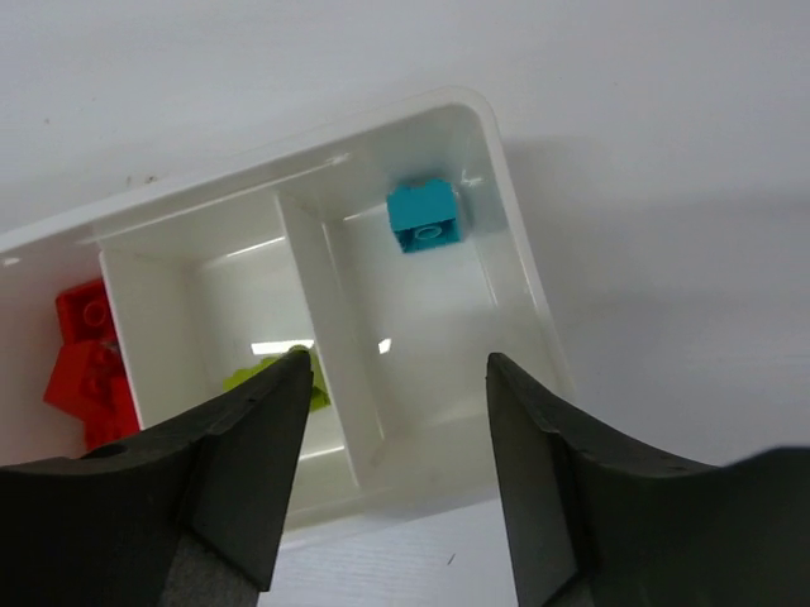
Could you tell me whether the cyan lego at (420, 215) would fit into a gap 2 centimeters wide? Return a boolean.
False
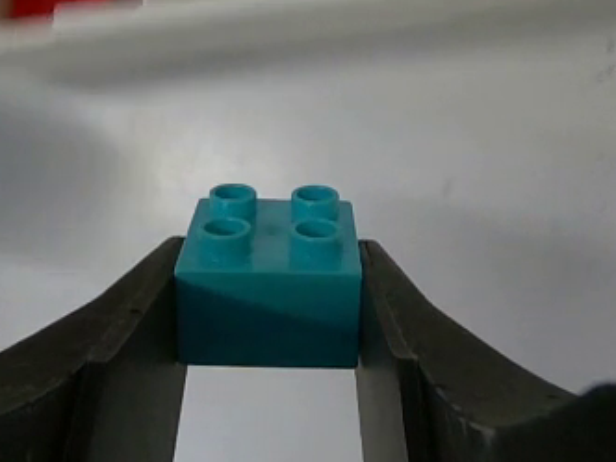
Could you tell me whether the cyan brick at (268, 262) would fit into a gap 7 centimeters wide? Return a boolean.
True
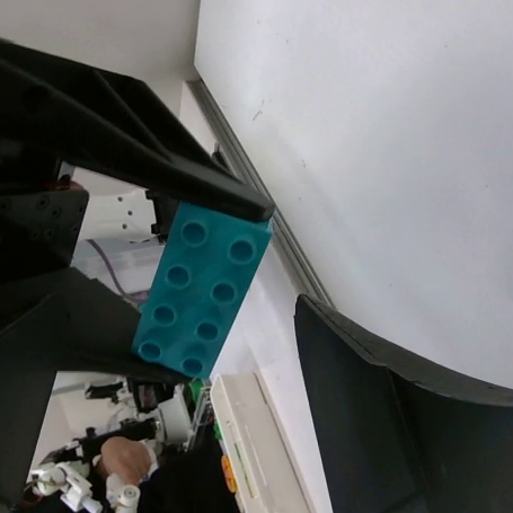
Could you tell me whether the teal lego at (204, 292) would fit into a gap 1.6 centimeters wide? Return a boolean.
False
